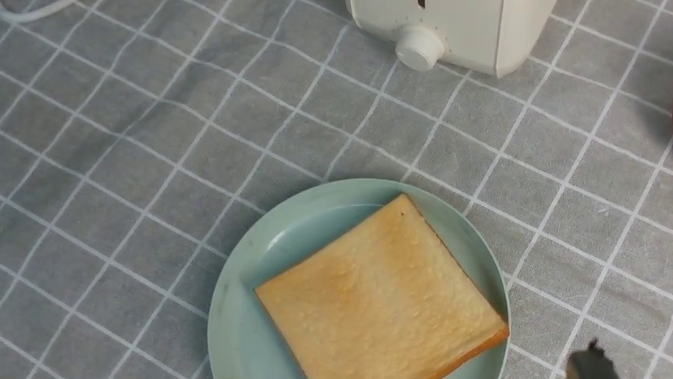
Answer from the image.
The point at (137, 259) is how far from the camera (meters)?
0.495 metres
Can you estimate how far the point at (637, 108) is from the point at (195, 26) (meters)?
0.332 metres
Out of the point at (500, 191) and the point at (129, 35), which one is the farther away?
the point at (129, 35)
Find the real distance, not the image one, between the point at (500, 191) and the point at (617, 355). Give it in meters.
0.129 metres
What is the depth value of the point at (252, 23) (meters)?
0.559 metres
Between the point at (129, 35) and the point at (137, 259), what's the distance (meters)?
0.184 metres
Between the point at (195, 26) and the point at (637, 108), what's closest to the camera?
the point at (637, 108)
